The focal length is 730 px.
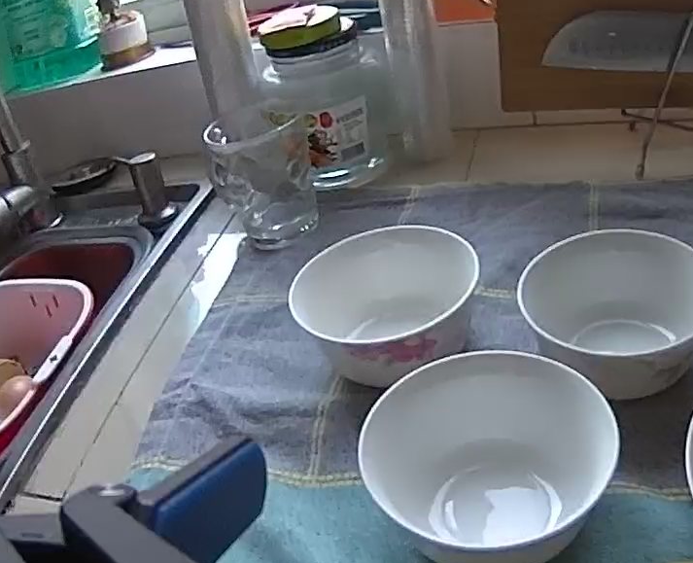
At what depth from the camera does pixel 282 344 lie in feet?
1.569

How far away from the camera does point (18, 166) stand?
27.84 inches

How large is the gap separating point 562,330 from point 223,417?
0.210 m

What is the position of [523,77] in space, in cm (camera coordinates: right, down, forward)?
(14.2, -17.0, 56.6)

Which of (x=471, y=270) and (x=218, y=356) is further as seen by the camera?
(x=218, y=356)

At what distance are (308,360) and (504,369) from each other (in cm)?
15.6

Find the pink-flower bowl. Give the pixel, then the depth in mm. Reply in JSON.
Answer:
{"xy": [384, 302], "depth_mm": 462}

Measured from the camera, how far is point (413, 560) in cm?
32.1

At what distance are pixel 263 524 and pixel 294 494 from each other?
24 mm

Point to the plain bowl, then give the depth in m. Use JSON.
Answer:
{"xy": [620, 312], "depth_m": 0.414}

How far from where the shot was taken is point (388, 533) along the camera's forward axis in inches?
13.22

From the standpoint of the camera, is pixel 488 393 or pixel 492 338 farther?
pixel 492 338

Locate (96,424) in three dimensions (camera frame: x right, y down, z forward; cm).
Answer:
(-17.4, 9.5, 46.6)

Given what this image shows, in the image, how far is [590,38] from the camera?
0.536 metres

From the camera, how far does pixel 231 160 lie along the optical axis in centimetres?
53.9

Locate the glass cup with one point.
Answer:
(260, 179)

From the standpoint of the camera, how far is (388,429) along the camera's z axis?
33.2 cm

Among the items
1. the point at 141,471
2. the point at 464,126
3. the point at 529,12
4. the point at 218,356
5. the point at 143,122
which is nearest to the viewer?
the point at 141,471

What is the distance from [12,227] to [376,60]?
415mm

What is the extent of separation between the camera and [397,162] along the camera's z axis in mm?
664
